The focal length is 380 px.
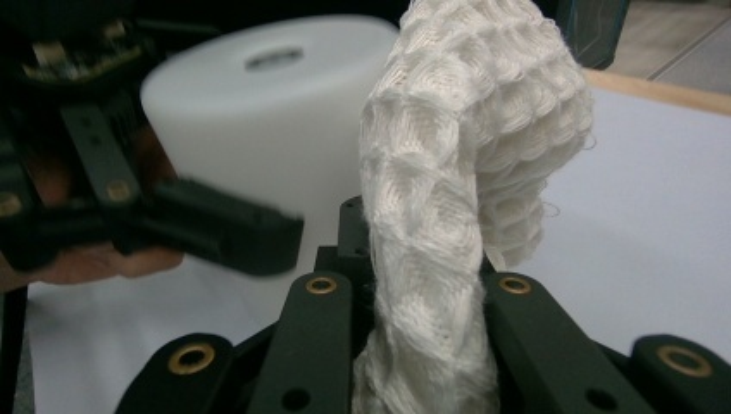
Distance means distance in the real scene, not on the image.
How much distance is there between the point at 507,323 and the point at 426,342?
14mm

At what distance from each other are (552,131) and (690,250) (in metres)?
0.193

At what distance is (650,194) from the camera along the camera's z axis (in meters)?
0.254

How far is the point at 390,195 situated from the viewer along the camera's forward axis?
0.072 m

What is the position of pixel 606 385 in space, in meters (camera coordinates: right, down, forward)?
(0.033, 0.025, 0.051)

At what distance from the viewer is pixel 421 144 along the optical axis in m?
0.073

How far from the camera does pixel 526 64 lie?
0.087 meters

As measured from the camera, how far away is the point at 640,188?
25.9cm

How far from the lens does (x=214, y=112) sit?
0.103m

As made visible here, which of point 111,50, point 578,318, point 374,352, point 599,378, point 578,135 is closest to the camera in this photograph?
point 599,378

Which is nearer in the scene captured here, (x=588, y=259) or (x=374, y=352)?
(x=374, y=352)

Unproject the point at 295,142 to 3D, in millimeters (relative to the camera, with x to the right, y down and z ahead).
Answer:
(-20, -19, 110)

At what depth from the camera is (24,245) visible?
0.314ft

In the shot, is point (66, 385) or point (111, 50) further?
point (66, 385)

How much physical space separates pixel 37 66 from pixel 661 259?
30.3cm

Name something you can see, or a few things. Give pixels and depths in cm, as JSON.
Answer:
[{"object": "cloth", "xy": [456, 199], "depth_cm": 7.1}, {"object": "container", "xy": [266, 112], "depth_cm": 10.4}]

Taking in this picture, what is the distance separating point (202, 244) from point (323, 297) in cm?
5.2

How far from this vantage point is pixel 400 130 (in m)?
0.074
